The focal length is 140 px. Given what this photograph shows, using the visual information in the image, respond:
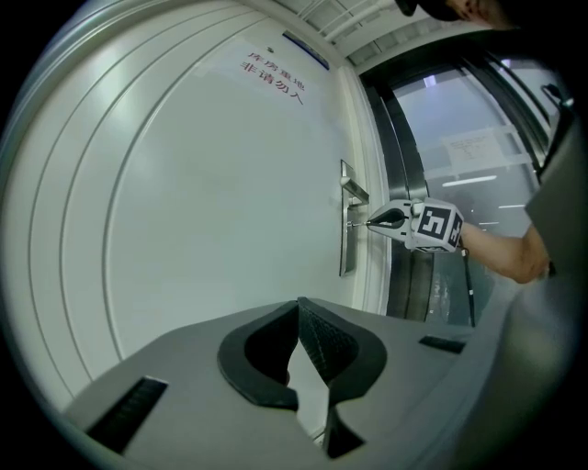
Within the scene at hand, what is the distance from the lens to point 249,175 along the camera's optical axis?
0.207 m

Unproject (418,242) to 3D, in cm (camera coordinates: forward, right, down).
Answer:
(20.9, 22.7, 1.9)

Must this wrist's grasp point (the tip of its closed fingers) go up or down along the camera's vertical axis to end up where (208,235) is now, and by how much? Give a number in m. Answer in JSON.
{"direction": "up", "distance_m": 0.050}

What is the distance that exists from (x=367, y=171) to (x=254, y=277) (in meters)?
0.485

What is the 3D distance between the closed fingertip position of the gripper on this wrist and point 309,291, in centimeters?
17.8

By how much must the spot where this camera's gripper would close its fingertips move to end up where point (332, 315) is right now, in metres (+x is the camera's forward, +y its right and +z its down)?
(-0.031, 0.015, -0.001)

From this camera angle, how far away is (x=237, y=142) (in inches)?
7.61

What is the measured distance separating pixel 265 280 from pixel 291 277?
0.172 ft

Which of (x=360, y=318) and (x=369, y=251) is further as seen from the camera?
(x=369, y=251)

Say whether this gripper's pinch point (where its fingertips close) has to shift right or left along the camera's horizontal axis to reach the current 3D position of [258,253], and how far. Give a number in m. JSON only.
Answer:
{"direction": "left", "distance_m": 0.068}

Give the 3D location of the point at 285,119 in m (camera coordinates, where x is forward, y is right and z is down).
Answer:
(0.258, -0.026, -0.254)

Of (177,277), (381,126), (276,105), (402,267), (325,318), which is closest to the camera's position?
(325,318)

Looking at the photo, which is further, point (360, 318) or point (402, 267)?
point (402, 267)

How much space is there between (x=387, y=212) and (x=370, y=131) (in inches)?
18.10

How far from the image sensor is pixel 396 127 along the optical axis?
0.698 metres

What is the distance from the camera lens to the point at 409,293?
56.0 centimetres

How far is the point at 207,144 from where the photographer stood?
0.535ft

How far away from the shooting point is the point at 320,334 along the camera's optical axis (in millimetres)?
77

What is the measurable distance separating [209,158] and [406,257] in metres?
0.825

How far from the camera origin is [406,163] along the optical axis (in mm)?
655

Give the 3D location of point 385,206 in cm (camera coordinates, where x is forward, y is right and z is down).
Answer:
(29.8, 21.4, -6.5)

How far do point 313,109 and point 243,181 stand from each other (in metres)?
0.339

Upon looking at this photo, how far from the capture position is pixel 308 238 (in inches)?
11.01

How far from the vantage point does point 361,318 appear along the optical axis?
0.240ft

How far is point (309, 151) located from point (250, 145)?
0.148 metres

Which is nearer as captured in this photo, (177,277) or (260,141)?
(177,277)

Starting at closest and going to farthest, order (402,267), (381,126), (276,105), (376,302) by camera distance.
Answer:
1. (276,105)
2. (376,302)
3. (402,267)
4. (381,126)
